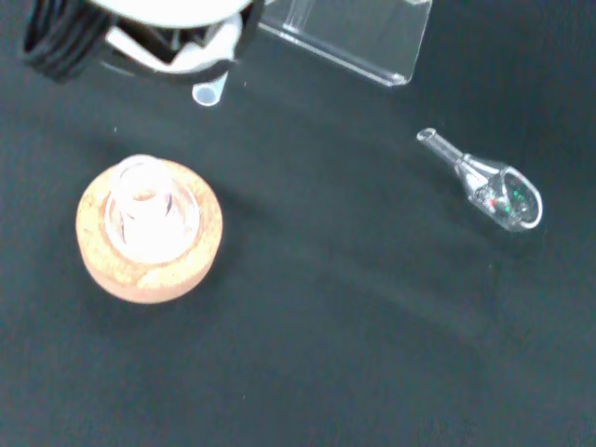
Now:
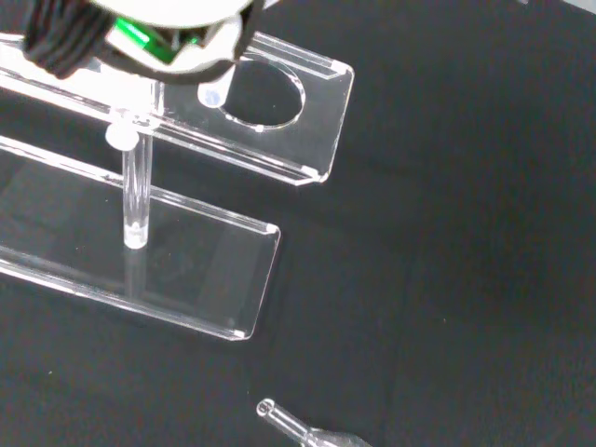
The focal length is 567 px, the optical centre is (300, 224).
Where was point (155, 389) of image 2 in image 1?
[331, 113]
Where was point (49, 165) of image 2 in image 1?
out of view
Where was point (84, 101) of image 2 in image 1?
out of view
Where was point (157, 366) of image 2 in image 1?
[331, 96]
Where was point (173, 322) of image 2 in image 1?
[341, 65]
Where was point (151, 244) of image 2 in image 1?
out of view
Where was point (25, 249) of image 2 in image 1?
out of view
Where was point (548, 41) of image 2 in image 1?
out of view
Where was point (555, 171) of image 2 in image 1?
out of view
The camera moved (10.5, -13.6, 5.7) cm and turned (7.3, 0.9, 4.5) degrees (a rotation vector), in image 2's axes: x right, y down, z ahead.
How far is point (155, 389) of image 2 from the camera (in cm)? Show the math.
In image 1: (331, 113)
Lens distortion: small
With the camera's turn undone = (331, 113) rotated by (-7.3, -0.9, -4.5) degrees = (316, 185)
Parallax in y = 185 - 389 = -204 px
Pixels from centre = 185 - 224 = -39 px
Depth = (focal length * move down - pixels from centre * move ahead) / parallax = (567 * (-13.6) - (-39) * 5.7) / (-204) = (-7711.2 - (-222.3)) / (-204) = -7488.9 / (-204) = 36.7 cm
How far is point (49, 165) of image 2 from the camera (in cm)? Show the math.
In image 1: out of view, so can't triangulate
Depth ≈ 43.3 cm
